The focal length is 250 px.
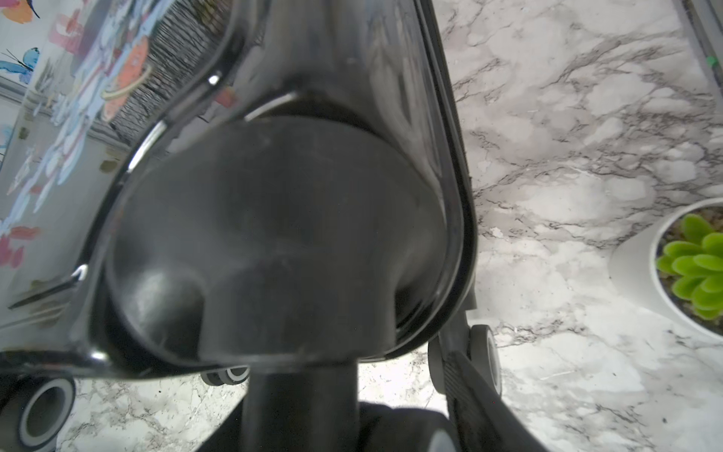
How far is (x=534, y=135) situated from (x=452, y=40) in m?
0.176

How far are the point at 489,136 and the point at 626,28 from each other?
0.179 metres

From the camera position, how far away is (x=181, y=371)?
0.070 m

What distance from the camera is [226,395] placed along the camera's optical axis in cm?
39.3

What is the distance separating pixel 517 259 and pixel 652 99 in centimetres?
21.0

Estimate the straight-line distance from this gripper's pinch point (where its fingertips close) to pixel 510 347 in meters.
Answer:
0.250

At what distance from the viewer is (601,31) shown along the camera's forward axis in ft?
0.972

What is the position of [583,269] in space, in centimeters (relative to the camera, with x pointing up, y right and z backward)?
(-4.4, 23.0, -26.4)

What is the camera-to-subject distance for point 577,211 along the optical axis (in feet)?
0.901

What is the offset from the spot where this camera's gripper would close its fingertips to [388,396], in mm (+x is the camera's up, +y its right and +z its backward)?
(-145, 31, -214)

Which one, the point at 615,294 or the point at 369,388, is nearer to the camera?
the point at 615,294

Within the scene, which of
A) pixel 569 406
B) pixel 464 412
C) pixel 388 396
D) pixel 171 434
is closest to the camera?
pixel 464 412

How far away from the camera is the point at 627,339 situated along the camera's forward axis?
242 mm

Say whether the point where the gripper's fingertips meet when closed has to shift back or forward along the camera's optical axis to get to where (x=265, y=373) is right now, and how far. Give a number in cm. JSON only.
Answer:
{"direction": "back", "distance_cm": 4.2}

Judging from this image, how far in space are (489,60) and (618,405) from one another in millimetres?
382

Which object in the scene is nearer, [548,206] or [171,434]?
[548,206]

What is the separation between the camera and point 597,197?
27.0cm

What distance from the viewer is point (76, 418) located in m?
0.504

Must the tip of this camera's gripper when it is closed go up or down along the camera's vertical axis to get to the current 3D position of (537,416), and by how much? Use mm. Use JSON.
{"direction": "down", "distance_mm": 131}

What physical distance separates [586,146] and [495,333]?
0.720ft

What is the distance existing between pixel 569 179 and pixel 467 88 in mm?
165

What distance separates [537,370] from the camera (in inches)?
10.33

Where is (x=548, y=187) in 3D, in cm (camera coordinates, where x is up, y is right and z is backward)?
(3.9, 21.1, -28.8)

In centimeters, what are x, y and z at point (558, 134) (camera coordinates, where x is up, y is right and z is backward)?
(9.7, 22.6, -29.3)

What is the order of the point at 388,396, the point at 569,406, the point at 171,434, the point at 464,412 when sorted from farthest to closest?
the point at 171,434
the point at 388,396
the point at 569,406
the point at 464,412

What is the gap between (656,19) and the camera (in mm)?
279

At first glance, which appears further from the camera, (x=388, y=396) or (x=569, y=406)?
(x=388, y=396)
